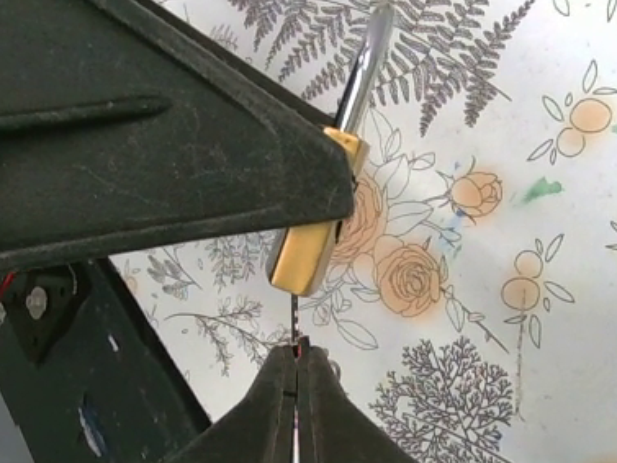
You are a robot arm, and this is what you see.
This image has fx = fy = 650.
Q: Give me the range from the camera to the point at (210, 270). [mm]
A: About 304 millimetres.
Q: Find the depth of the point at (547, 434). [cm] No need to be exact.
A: 20 centimetres.
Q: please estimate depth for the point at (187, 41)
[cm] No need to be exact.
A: Roughly 11 centimetres.
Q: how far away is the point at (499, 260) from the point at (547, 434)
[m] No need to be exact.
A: It comes to 0.06 metres.
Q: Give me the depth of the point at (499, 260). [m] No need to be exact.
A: Estimated at 0.22 metres.
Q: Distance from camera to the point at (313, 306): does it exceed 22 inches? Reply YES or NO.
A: NO.
